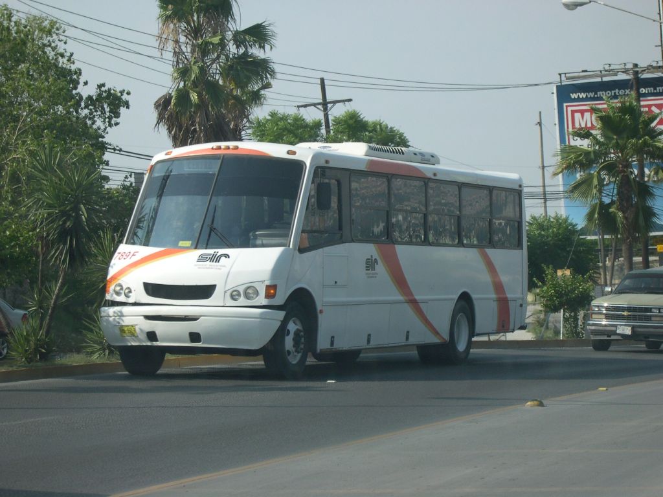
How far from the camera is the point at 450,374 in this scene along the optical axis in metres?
15.8

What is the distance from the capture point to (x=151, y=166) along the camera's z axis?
569 inches

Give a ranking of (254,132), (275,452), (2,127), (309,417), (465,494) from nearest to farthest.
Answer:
1. (465,494)
2. (275,452)
3. (309,417)
4. (2,127)
5. (254,132)

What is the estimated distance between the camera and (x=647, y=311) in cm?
2277

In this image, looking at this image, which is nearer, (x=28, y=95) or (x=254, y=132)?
(x=28, y=95)

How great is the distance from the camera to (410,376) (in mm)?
15266

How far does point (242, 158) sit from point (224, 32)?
14.7 m

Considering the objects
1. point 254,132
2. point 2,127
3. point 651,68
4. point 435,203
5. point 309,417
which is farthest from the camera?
point 254,132

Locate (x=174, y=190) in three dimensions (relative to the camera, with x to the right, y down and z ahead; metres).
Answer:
(-2.17, -0.80, 13.91)

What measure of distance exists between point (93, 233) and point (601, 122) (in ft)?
59.7

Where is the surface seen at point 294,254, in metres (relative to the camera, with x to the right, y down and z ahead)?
(-0.49, 0.07, 13.21)

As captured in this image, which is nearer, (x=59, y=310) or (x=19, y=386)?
(x=19, y=386)

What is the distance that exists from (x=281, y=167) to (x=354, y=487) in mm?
7693

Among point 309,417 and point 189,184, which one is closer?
point 309,417

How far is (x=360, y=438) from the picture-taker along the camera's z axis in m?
8.88

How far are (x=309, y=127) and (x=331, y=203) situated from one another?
187ft

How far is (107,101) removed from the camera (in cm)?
3053

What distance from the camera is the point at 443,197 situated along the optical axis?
17375 millimetres

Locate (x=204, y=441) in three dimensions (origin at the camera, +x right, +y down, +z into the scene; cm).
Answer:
(-110, 166, 870)

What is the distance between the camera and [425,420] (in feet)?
32.9

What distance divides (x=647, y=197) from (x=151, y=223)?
1978cm

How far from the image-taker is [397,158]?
1642 centimetres

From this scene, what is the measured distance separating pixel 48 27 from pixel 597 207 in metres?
16.4
